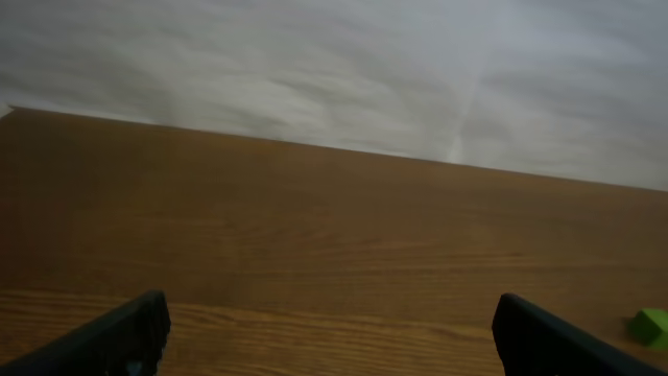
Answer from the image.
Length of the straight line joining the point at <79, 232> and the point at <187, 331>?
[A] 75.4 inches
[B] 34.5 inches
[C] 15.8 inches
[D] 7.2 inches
D
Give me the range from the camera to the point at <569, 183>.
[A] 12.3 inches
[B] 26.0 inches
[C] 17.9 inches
B
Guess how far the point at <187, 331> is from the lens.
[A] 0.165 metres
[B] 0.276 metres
B
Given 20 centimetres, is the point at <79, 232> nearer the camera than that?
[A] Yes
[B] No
B
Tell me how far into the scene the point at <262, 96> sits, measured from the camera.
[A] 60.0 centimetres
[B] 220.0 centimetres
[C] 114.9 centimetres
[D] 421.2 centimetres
A
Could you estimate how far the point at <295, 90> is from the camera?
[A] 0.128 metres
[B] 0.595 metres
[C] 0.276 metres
B
